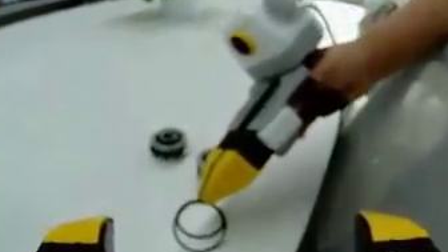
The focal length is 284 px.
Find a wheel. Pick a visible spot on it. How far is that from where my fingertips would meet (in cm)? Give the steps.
Where the fingertips would meet: at (235, 219), depth ~ 11.6 cm
Wheel: at (169, 143), depth ~ 30.1 cm
Forward = object depth - fingertip depth = 30.1 - 11.6 = 18.5 cm
Right of the fingertips ~ -6.7 cm
Down from the fingertips ~ 0.3 cm
Distance = sqrt(forward**2 + right**2 + down**2) = sqrt(18.5**2 + (-6.7)**2 + 0.3**2) = 19.7 cm
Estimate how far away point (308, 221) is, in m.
0.23
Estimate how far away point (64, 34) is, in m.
0.74
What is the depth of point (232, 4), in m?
1.28
